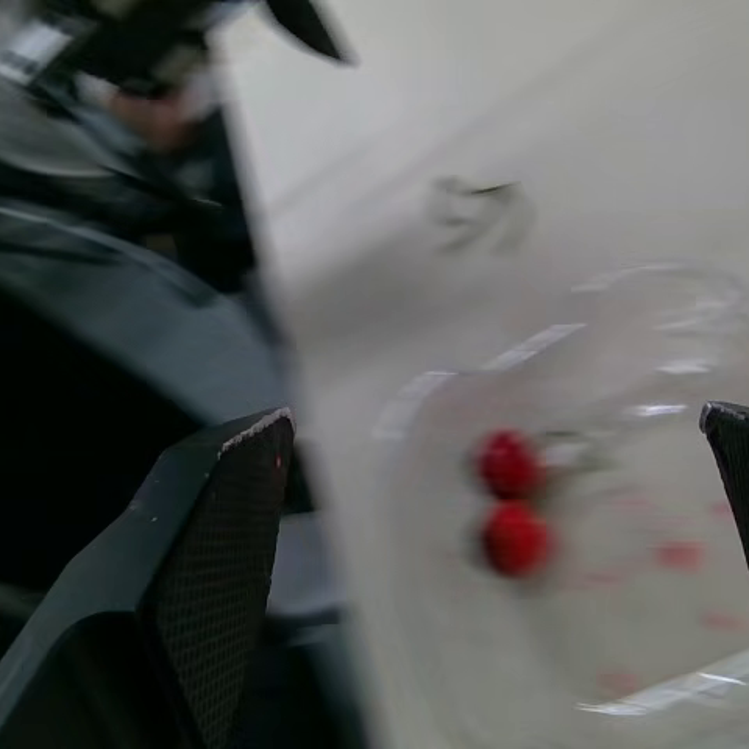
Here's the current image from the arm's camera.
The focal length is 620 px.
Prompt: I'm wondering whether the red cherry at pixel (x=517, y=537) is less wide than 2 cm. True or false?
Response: False.

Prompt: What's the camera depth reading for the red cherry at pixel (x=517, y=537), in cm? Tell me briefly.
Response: Maybe 26.8 cm.

